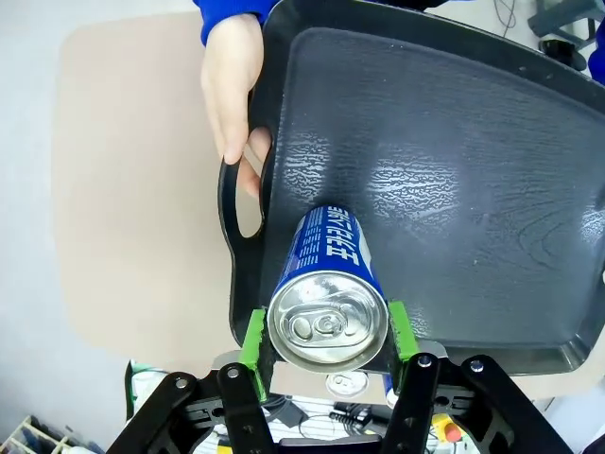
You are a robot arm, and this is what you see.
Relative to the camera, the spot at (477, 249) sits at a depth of 281 millimeters.
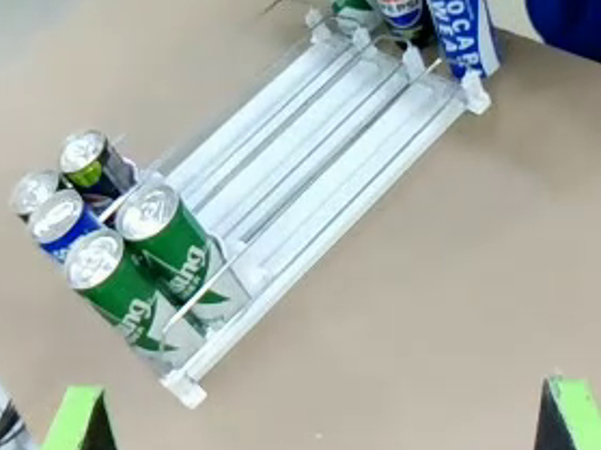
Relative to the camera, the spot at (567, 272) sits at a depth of 564 millimeters.
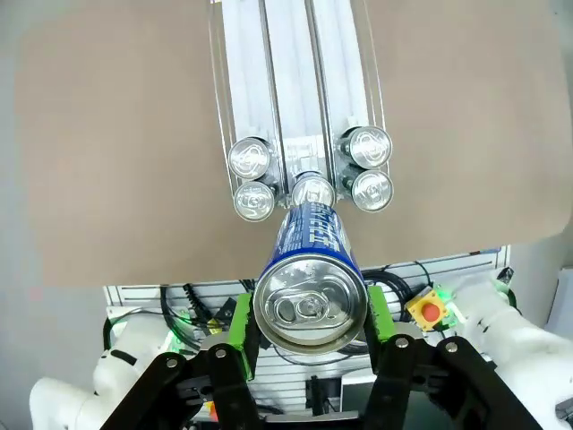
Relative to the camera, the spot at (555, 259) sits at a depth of 1461 millimeters.
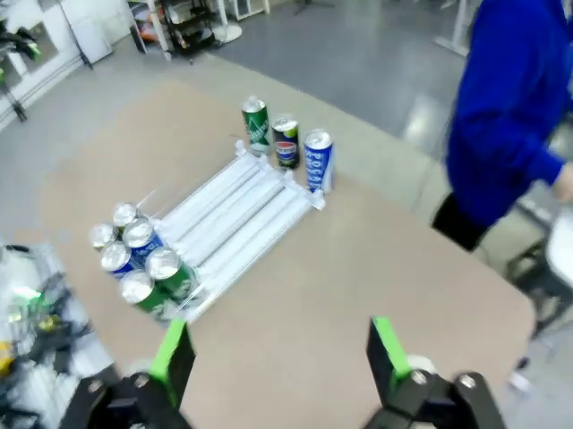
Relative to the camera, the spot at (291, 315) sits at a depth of 523 millimeters.
